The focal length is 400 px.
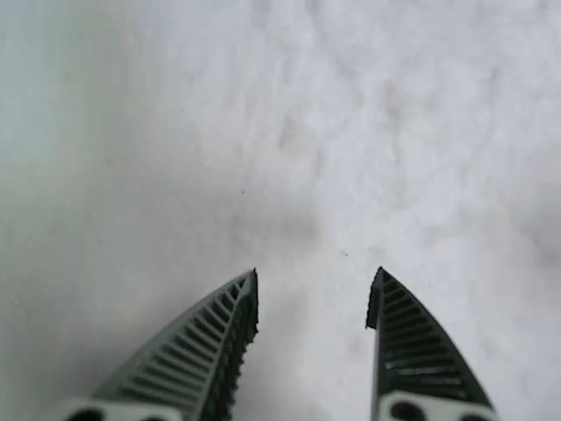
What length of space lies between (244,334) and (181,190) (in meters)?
0.058

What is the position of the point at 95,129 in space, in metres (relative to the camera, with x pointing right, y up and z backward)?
(-0.064, 0.028, -0.146)

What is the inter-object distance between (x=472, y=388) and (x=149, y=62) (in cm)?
13.5

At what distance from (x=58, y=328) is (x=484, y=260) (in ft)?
0.516

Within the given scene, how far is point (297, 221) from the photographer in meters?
0.140

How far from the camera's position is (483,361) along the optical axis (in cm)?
13.8

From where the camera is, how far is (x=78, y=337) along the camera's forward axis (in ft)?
0.504

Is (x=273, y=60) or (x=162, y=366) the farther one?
(x=273, y=60)

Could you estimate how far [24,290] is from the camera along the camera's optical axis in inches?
6.07

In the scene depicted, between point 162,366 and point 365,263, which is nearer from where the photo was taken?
point 162,366

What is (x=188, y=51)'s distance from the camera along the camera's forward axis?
139 millimetres

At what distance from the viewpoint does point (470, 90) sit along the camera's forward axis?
130mm

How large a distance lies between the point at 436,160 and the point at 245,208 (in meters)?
0.066

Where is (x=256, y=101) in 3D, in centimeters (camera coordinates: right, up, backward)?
(-0.5, 3.6, -13.8)

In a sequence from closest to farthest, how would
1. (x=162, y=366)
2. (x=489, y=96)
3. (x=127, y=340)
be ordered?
(x=162, y=366) < (x=489, y=96) < (x=127, y=340)

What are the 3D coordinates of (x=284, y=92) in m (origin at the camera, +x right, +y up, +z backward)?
(0.004, 0.039, -0.137)

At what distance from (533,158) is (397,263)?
5.5 cm

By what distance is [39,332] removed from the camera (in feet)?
0.509

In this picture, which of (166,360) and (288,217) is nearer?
(166,360)

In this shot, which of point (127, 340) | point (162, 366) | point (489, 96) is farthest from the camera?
point (127, 340)

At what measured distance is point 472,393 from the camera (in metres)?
0.077

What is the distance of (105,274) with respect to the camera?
0.150 metres
